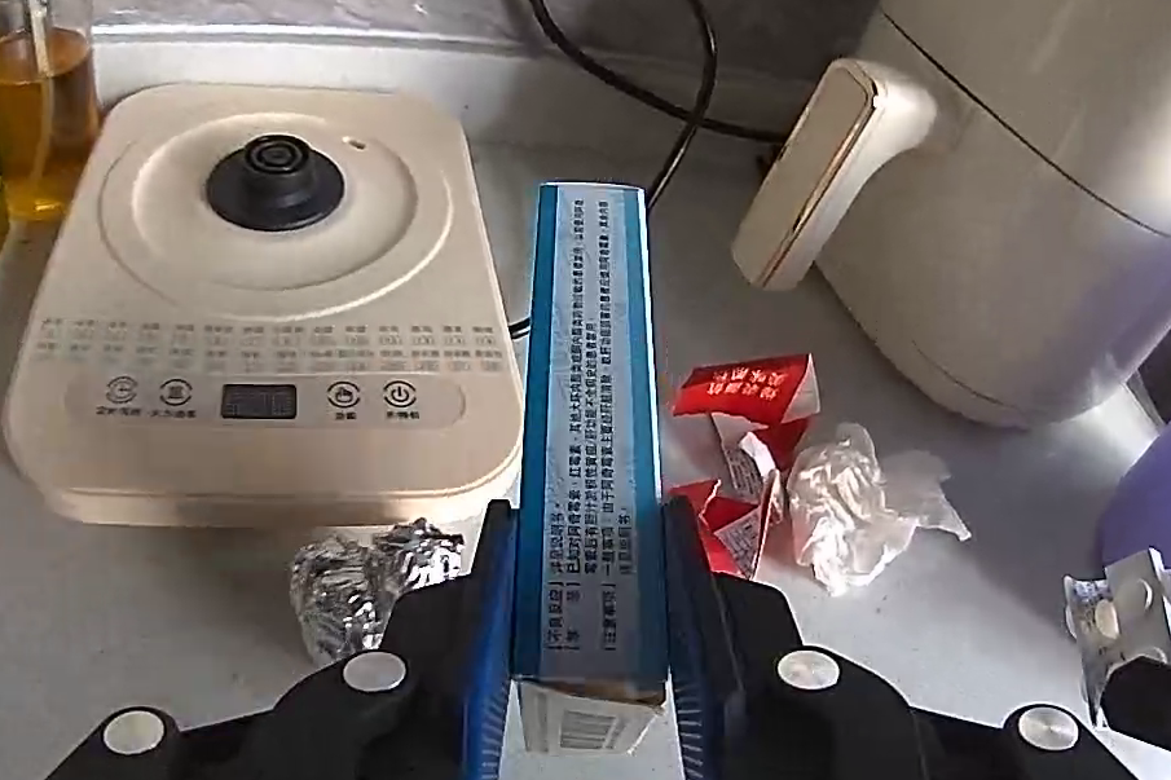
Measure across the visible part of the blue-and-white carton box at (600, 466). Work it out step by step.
Physical size ≈ 2.1 cm
Endpoints: (523, 466), (661, 466)
Size in pixels = 661 − 523 = 138 px
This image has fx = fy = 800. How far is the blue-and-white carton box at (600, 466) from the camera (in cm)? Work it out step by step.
Depth = focal length × physical size / size in pixels = 800 × 2.1 / 138 = 12.2 cm
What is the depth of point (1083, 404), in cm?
35.0
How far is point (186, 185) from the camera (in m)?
0.287
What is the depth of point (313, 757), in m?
0.064
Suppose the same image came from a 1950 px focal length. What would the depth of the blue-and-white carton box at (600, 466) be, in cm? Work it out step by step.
Depth = focal length × physical size / size in pixels = 1950 × 2.1 / 138 = 29.7 cm
